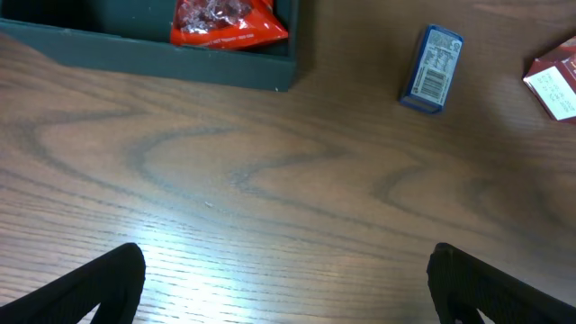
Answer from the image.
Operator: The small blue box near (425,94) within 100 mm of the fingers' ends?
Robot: no
